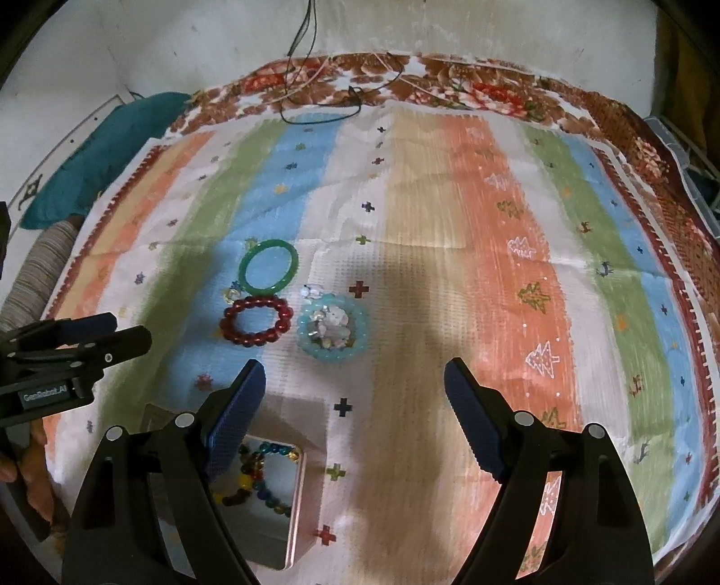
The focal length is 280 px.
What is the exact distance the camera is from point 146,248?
351mm

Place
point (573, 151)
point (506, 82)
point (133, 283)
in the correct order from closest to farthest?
point (133, 283) → point (573, 151) → point (506, 82)

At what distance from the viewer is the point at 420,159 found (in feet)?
1.293

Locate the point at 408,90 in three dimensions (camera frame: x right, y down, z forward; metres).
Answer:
(0.121, -0.505, 0.543)

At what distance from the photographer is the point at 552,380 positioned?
0.211 meters

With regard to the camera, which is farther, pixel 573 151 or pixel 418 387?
pixel 573 151

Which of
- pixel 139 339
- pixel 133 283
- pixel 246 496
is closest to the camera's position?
pixel 139 339

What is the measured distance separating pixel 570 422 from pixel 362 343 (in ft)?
0.728

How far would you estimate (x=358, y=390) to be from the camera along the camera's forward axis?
225 millimetres

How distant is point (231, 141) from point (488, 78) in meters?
0.685

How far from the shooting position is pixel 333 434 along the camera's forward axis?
0.208 metres

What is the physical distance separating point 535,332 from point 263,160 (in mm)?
490

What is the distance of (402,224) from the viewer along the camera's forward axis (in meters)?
0.318

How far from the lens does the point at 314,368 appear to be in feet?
0.787

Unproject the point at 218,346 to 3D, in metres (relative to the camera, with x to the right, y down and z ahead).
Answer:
(-0.147, 0.054, 0.260)

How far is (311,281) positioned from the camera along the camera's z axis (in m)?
0.288

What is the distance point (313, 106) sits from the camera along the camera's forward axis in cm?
55.5

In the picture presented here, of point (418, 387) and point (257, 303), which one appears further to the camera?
point (257, 303)

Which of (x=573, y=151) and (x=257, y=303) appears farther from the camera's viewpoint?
(x=573, y=151)

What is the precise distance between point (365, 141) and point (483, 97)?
0.389 meters

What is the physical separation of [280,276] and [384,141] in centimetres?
30.5

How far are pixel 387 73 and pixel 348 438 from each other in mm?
817

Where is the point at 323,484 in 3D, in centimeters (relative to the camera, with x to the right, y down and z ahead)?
(-2.9, 15.5, 18.5)
